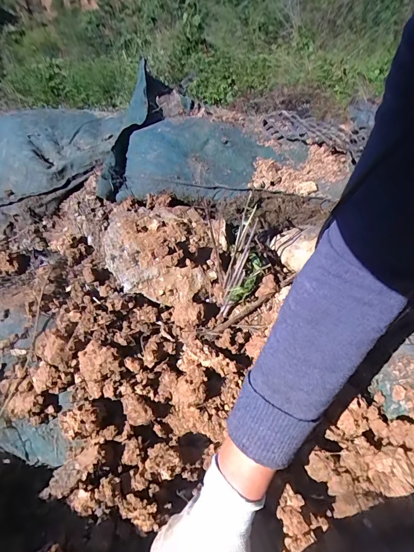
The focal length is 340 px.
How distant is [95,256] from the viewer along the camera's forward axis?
0.692m

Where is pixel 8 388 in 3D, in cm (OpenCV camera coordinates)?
(-26.9, 15.3, 46.6)

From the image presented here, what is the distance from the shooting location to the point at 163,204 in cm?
61.7

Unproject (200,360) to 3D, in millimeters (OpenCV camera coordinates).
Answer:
(-9, 118, 482)

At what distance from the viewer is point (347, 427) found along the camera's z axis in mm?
421

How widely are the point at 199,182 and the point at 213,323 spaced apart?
26.9 cm

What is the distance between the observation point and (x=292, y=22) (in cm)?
188.4

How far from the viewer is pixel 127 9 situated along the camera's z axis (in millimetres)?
1275

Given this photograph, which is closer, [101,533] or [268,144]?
[101,533]

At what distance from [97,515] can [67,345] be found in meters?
0.210

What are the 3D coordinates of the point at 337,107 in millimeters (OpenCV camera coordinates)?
(756, -978, 2000)

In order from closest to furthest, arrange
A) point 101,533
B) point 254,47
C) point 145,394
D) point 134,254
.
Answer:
point 101,533 → point 145,394 → point 134,254 → point 254,47

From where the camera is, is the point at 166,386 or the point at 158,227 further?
the point at 158,227

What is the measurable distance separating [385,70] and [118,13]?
1.624m

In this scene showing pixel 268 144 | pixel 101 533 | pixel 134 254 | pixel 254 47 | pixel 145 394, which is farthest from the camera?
pixel 254 47

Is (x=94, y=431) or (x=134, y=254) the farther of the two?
(x=134, y=254)

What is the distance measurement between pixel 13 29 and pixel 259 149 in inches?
36.92

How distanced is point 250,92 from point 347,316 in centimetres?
199.6

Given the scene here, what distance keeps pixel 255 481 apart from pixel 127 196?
50.5 cm

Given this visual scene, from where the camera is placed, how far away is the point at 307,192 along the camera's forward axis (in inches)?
24.78

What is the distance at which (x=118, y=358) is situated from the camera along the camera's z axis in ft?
1.538

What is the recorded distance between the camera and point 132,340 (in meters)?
0.499

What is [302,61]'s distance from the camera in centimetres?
193.1
